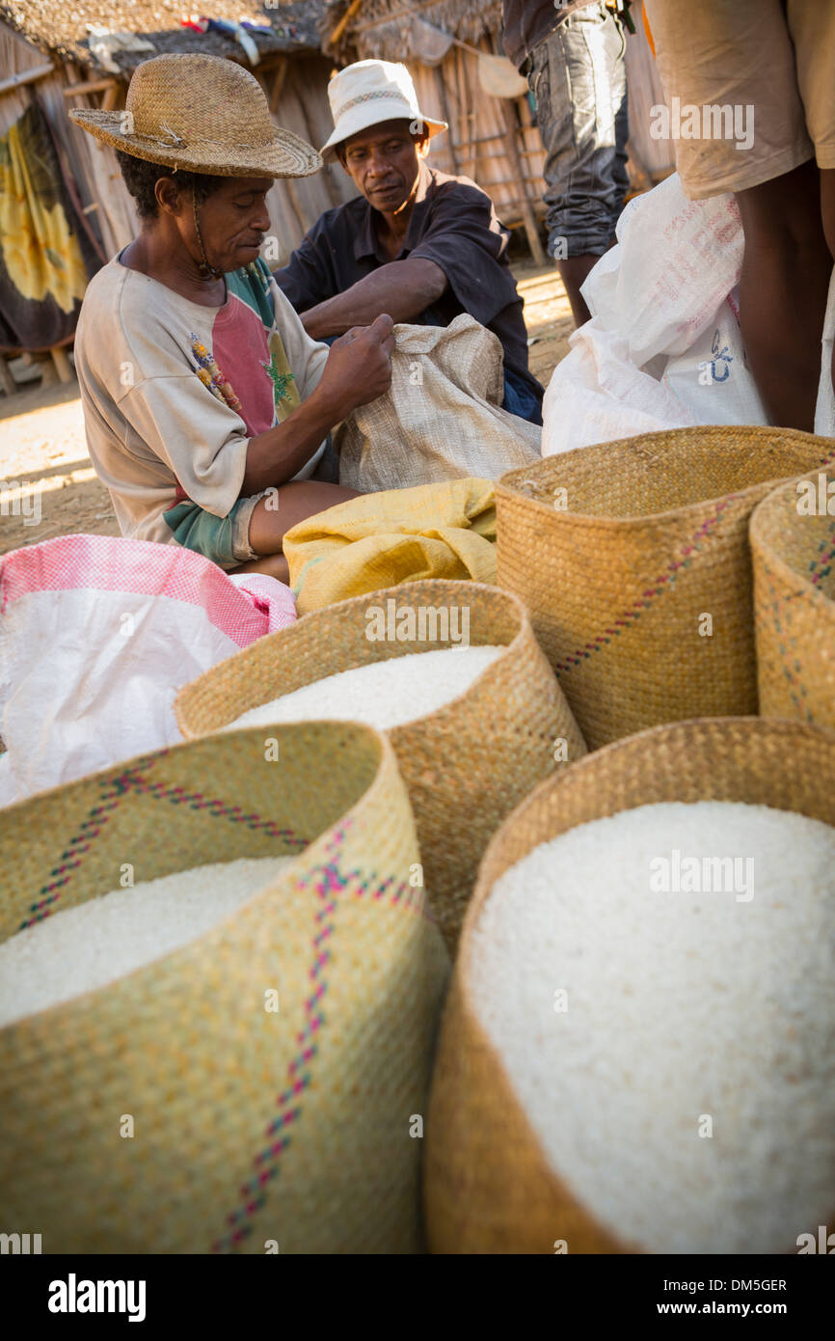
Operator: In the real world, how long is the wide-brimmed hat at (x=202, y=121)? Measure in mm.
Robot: approximately 397 millimetres
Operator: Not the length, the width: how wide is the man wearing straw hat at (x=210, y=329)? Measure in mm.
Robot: approximately 511 millimetres
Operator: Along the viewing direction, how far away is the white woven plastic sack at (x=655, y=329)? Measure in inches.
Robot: approximately 79.1 inches
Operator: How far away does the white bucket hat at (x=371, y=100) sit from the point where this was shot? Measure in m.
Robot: approximately 2.797 metres
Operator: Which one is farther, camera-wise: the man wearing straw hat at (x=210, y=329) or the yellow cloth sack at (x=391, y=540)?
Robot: the man wearing straw hat
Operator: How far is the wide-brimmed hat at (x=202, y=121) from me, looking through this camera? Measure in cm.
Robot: approximately 215.7 centimetres
